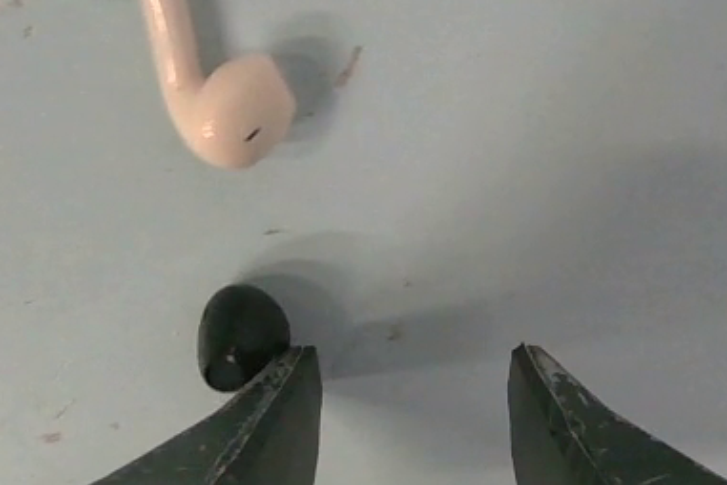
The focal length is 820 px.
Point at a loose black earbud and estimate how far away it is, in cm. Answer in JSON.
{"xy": [241, 335], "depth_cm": 13.8}
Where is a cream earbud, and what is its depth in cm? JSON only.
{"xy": [222, 94], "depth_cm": 11.9}
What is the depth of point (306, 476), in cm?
12.8
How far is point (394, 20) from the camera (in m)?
0.132
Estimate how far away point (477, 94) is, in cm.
13.9
